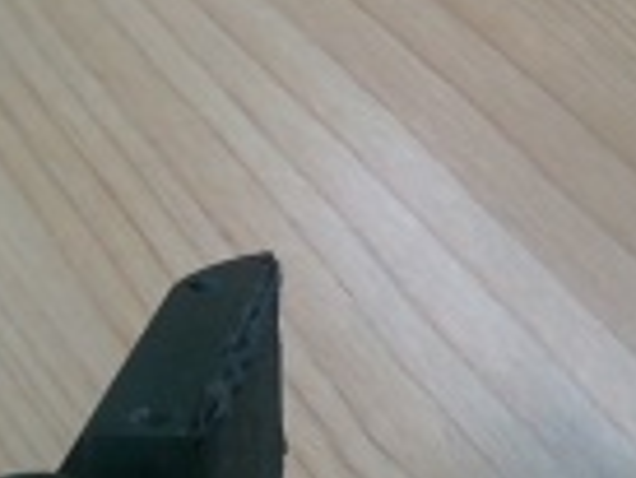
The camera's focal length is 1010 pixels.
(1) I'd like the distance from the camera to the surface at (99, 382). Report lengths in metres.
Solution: It's roughly 0.145 m from the lens.
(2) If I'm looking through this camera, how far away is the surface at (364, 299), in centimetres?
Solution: Estimated at 14.5 cm.
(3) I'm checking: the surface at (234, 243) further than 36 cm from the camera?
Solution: No
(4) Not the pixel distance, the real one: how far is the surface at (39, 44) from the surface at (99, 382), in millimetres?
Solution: Around 69 mm.
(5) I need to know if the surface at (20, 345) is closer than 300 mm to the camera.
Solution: Yes
